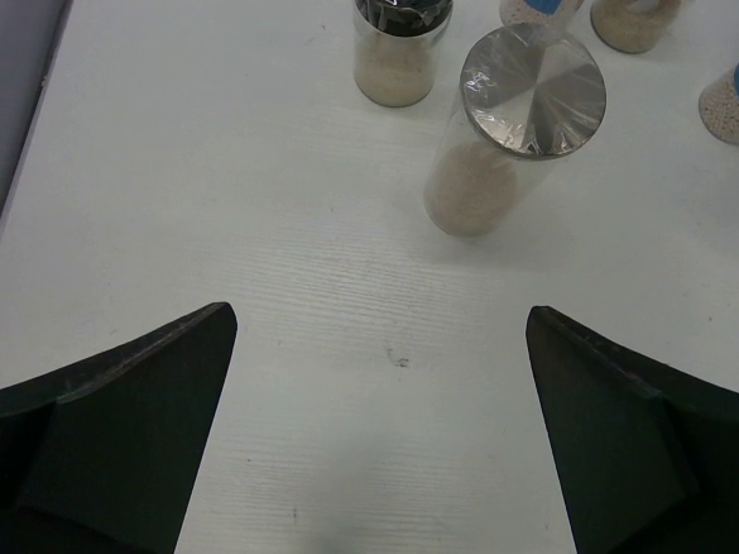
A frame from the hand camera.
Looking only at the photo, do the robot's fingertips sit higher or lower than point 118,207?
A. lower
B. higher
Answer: A.
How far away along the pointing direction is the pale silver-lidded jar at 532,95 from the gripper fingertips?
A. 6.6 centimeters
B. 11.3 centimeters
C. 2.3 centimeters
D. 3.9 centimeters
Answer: B.
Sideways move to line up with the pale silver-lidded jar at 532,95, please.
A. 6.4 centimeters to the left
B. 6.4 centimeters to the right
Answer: B.
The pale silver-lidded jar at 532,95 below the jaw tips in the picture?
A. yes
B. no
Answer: B.
